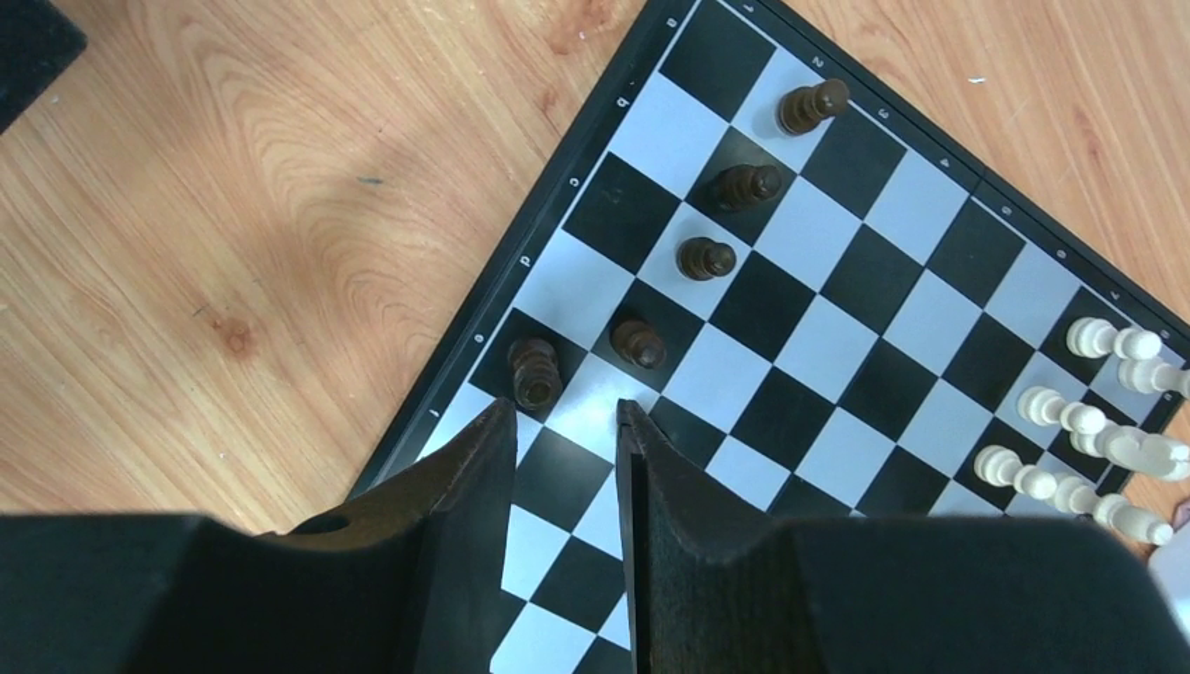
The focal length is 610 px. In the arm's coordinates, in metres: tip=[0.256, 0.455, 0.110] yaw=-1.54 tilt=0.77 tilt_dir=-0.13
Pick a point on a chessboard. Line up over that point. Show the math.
Chessboard: at (842, 353)
Where the gripper would land: (551, 381)
Error right in the image ≈ 0.115 m
Error up in the image ≈ 0.002 m
Image right, in the arm's axes = (cos(yaw), sin(yaw)) = (cos(-1.54), sin(-1.54)) = (0.031, -1.000)
Image up, in the arm's axes = (-sin(yaw), cos(yaw)) = (1.000, 0.031)
Move = error right · image right + error up · image up = 0.115 · (0.031, -1.000) + 0.002 · (1.000, 0.031) = (0.006, -0.115) m
Target = tip + move = (0.256, 0.455) + (0.006, -0.115) = (0.262, 0.340) m
Length of the move = √(0.006² + (-0.115)²) = 0.115 m
Lined up before the move (within 0.02 m)? 0.115 ≥ 0.02, so no
